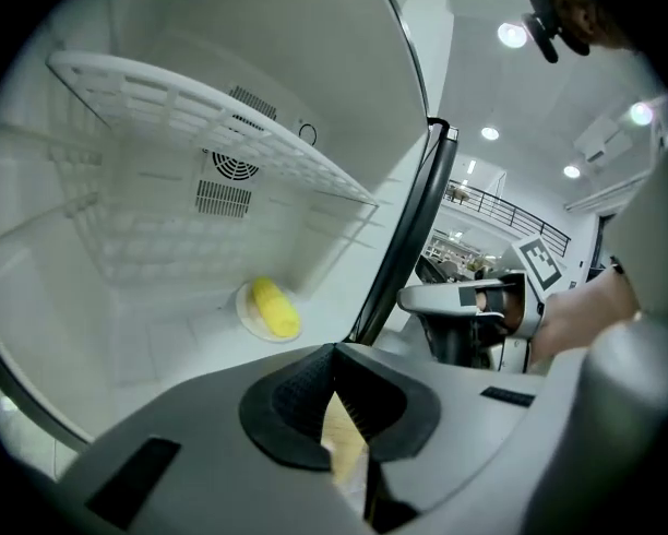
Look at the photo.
> How far away does the corn sit from the point where this was shot, in millimeters? Use a full sentence. Don't guess: give 'None' if it isn't shown.
The z-distance from the camera to the corn is 253 mm.
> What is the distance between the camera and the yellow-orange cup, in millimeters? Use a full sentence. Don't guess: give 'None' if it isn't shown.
None
